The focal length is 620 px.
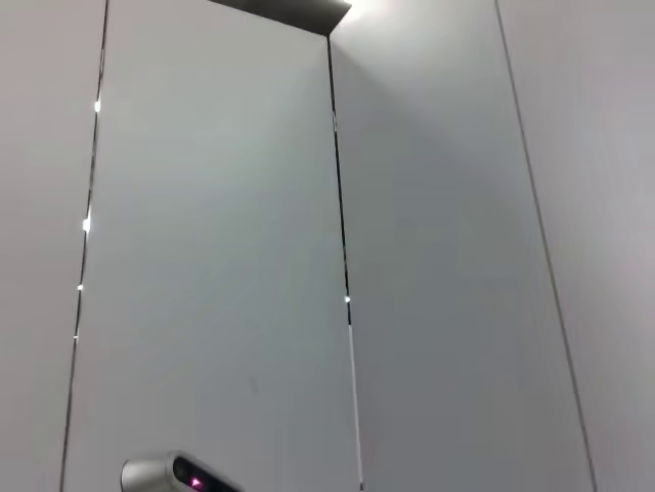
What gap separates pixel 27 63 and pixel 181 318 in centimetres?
42.7

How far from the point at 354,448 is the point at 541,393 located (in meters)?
0.370

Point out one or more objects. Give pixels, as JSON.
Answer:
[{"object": "pink light", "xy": [197, 482]}]

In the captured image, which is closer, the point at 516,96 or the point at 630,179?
the point at 630,179

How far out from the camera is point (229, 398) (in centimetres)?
88.3

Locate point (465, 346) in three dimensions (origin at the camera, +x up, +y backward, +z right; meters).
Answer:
(-0.125, -0.783, 0.165)

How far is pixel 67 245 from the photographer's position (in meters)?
0.843

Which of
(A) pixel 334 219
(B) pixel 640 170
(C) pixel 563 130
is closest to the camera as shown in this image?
(B) pixel 640 170

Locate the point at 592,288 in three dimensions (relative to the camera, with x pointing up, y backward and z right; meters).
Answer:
(-0.042, -0.632, 0.261)

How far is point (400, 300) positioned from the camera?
0.913 metres

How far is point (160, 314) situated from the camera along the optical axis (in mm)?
874

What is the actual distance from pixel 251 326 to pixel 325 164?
0.338m

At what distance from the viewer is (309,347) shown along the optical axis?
96.9 cm

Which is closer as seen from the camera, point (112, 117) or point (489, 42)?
point (489, 42)

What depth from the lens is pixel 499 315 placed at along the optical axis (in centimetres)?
73.8

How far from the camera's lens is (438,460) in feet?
2.624

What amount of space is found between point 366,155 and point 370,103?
0.299 ft

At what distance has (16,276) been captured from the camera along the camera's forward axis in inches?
31.53
